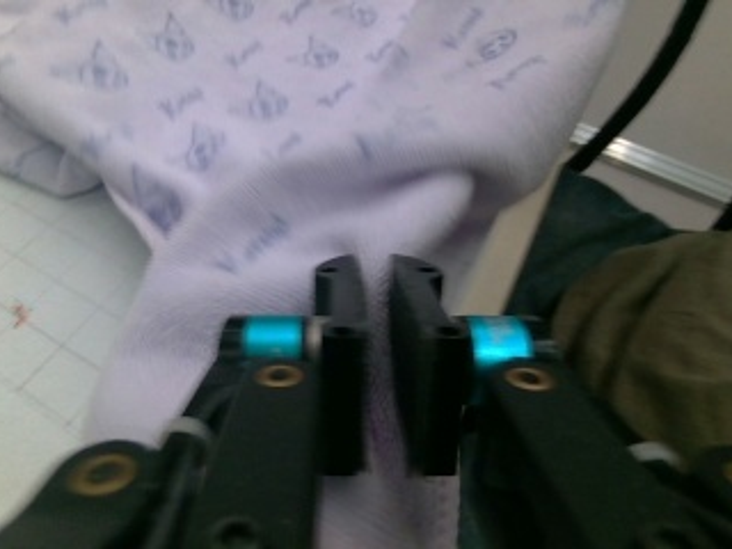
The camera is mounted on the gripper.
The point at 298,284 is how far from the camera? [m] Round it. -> 0.12 m.
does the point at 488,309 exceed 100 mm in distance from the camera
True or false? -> True.
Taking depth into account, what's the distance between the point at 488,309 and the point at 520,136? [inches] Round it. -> 4 in.
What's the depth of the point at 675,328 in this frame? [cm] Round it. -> 25 cm.
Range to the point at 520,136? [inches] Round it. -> 5 in.
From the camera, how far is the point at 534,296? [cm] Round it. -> 33 cm.
